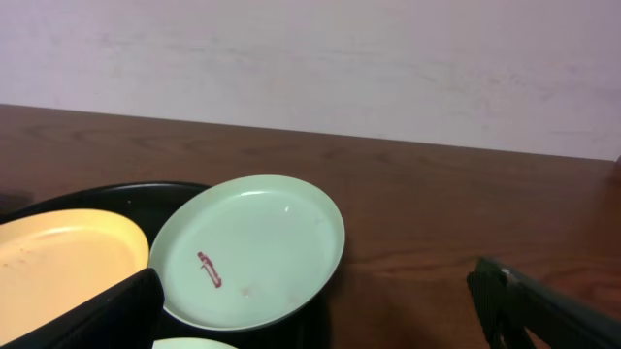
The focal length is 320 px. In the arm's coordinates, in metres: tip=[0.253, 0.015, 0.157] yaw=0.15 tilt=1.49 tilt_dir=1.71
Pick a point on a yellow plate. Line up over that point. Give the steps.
Yellow plate: at (58, 262)
Spot straight below the gripper: below the image
Gap right in the image ≈ -0.236 m
Gap up in the image ≈ 0.158 m
Image right, in the arm's axes = (cos(yaw), sin(yaw)) = (cos(0.15), sin(0.15)) = (0.989, 0.149)
Image up, in the arm's axes = (-sin(yaw), cos(yaw)) = (-0.149, 0.989)
Move = gap right × image right + gap up × image up = -0.236 × (0.989, 0.149) + 0.158 × (-0.149, 0.989) = (-0.257, 0.121) m
New position = tip + move = (0.253, 0.015) + (-0.257, 0.121) = (-0.004, 0.136) m
Length of the move = √((-0.257)² + 0.121²) = 0.284 m
Already lined up (within 0.02 m)? 0.284 ≥ 0.02, so no
